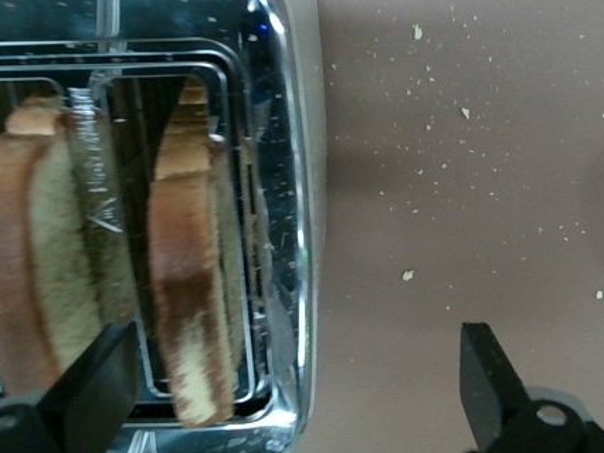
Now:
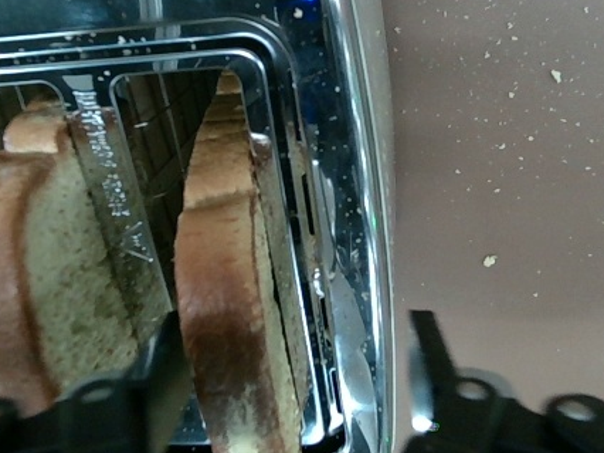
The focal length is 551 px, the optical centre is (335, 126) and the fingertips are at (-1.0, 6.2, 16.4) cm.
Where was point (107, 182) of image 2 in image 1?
[89, 163]
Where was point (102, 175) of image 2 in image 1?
[86, 157]
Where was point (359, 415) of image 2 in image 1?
[282, 383]
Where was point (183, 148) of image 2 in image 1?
[149, 144]
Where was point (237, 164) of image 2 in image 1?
[198, 150]
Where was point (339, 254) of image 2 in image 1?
[273, 230]
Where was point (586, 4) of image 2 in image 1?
[490, 55]
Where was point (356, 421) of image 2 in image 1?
[280, 386]
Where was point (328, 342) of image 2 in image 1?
[260, 309]
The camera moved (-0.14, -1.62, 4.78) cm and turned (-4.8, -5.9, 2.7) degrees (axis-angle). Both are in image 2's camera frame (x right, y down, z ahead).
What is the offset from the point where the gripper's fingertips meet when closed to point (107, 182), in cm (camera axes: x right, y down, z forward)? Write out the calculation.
Same point in image 1: (89, 163)
Lens distortion: small
Corrected for the turn = (89, 163) rotated by (4.8, 5.9, -2.7) degrees = (156, 126)
Disparity in y = 126 - 182 = -56 px
Pixels from centre = 126 - 126 = 0 px
Depth = (focal length × move down - pixels from centre × move ahead) / disparity = (551 × (-1.62) - 0 × 4.78) / (-56) = (-892.62 - 0) / (-56) = -892.62 / (-56) = 15.9 cm
Right of the camera = (x - centre x) × depth / focal length = (107 - 335) × 15.9 / 551 = -6.6 cm
Down from the camera = (y - centre y) × depth / focal length = (182 - 126) × 15.9 / 551 = 1.6 cm
From the fingertips = (right, down, depth) - fingertips = (-6.6, 1.6, 15.9) - (-1.0, 6.2, 16.4) = (-5.6, -4.6, -0.5) cm
If I closed now, would that point be between the fingertips? no
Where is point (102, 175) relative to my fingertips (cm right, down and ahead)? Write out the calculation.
Same point in image 1: (86, 157)
Lens distortion: small
Corrected for the turn = (86, 157) rotated by (4.8, 5.9, -2.7) degrees = (153, 120)
Disparity in y = 120 - 175 = -55 px
Pixels from centre = 120 - 126 = -6 px
Depth = (focal length × move down - pixels from centre × move ahead) / disparity = (551 × (-1.62) - (-6) × 4.78) / (-55) = (-892.62 - (-28.68)) / (-55) = -863.94 / (-55) = 15.7 cm
Right of the camera = (x - centre x) × depth / focal length = (102 - 335) × 15.7 / 551 = -6.6 cm
Down from the camera = (y - centre y) × depth / focal length = (175 - 126) × 15.7 / 551 = 1.4 cm
From the fingertips = (right, down, depth) - fingertips = (-6.6, 1.4, 15.7) - (-1.0, 6.2, 16.4) = (-5.6, -4.8, -0.7) cm
If I closed now, would that point be between the fingertips? no
